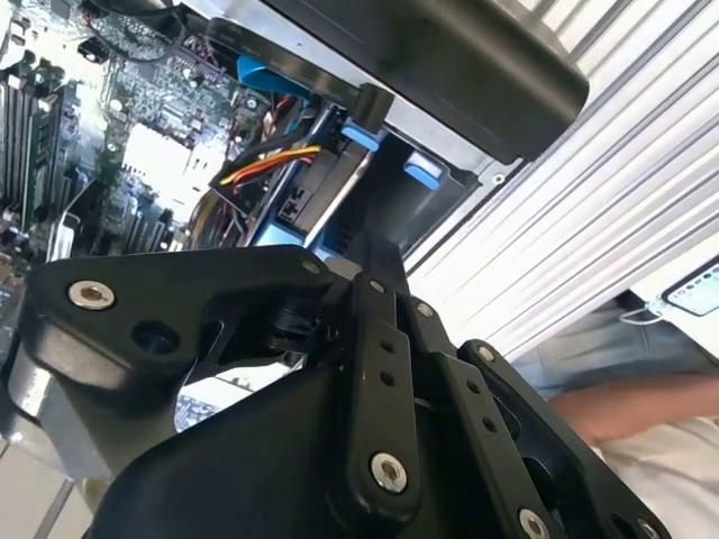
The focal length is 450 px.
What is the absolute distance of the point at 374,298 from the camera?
4.36 inches

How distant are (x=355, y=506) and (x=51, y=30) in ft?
1.234

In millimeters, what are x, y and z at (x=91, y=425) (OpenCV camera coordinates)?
(-39, 23, 63)

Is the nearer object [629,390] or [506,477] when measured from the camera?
[506,477]

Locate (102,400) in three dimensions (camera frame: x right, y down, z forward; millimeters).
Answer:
(-38, 20, 66)

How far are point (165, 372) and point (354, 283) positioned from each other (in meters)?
0.059

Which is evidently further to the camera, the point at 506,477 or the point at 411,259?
the point at 411,259

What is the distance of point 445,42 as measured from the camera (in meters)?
0.147

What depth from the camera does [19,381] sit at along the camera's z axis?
0.067m

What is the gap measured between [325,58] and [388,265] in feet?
0.248

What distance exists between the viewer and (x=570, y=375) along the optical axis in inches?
32.37

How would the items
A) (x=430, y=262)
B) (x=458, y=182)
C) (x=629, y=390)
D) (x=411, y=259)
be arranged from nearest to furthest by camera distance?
(x=458, y=182), (x=411, y=259), (x=430, y=262), (x=629, y=390)

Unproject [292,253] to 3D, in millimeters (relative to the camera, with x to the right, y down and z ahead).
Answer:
(-16, -4, 110)

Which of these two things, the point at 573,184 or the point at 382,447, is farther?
the point at 573,184

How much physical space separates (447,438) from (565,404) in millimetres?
766

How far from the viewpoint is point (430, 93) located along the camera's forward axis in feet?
0.516

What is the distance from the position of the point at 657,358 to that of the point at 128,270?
923 mm

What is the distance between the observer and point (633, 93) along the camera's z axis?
0.315 metres

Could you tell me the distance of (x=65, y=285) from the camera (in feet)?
0.226

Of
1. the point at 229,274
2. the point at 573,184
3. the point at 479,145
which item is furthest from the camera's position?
the point at 573,184

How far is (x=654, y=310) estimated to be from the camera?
0.616 meters

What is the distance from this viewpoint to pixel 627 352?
79.5 centimetres
